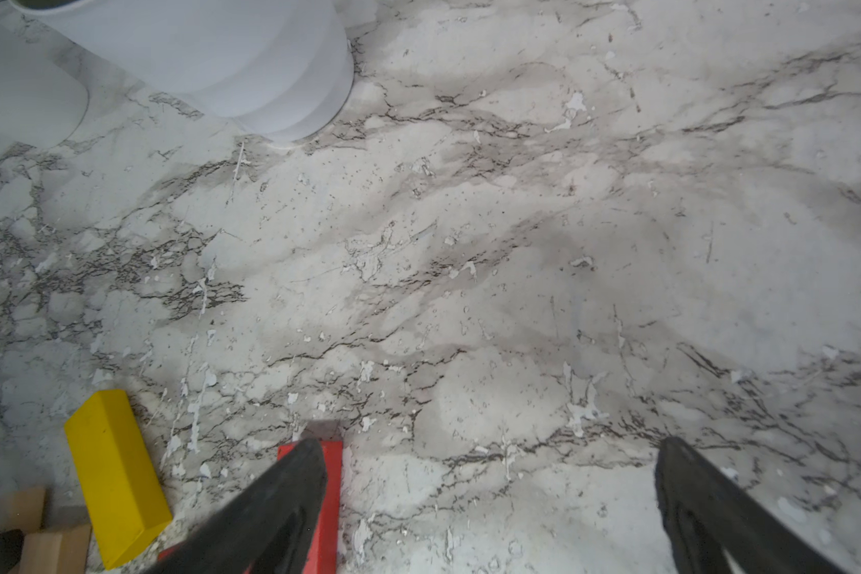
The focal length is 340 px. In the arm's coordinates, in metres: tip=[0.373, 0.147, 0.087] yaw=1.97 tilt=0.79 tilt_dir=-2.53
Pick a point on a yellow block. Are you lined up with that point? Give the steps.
Yellow block: at (118, 479)
Where the gripper would land if lowered vertically: (515, 426)
Offset right in the picture ≈ -0.226 m
Offset up in the picture ≈ -0.032 m
Picture right, in the arm's axes = (cos(yaw), sin(yaw)) = (cos(1.97), sin(1.97)) = (-0.389, 0.921)
Picture up, in the arm's axes = (-sin(yaw), cos(yaw)) = (-0.921, -0.389)
Move = offset right × picture right + offset up × picture up = -0.226 × (-0.389, 0.921) + (-0.032) × (-0.921, -0.389) = (0.117, -0.196) m
Target = tip + move = (0.373, 0.147) + (0.117, -0.196) = (0.490, -0.049) m
Length of the move = √(0.117² + (-0.196)²) = 0.228 m
Lined up (within 0.02 m)? 0.228 ≥ 0.02, so no
